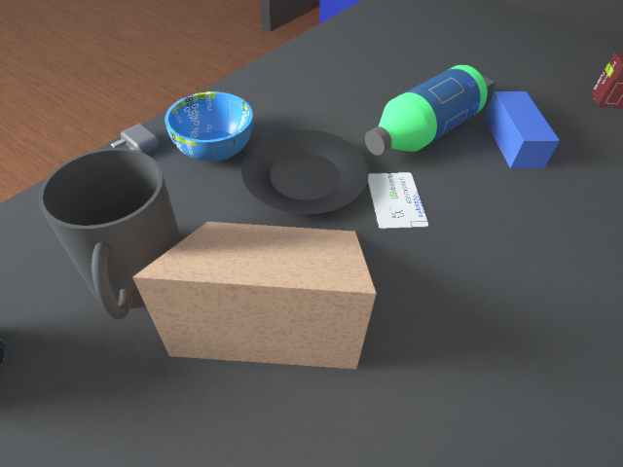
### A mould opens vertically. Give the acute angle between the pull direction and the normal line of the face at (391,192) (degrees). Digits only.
0

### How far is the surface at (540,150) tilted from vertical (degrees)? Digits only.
0

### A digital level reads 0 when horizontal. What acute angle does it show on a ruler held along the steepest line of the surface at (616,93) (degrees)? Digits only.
90

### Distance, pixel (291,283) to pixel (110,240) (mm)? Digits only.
144

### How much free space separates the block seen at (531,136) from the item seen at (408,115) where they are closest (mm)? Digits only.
13

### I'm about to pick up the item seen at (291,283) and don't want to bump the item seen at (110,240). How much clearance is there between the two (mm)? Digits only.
8

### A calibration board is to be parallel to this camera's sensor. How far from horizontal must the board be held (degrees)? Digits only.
41

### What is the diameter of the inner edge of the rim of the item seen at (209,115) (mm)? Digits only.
92

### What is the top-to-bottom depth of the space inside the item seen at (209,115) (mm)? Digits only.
42

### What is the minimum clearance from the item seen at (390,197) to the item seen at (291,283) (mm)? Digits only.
27

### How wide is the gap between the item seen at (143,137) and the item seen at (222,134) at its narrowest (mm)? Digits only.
20

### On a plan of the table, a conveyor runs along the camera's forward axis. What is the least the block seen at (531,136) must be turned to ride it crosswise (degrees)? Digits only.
87

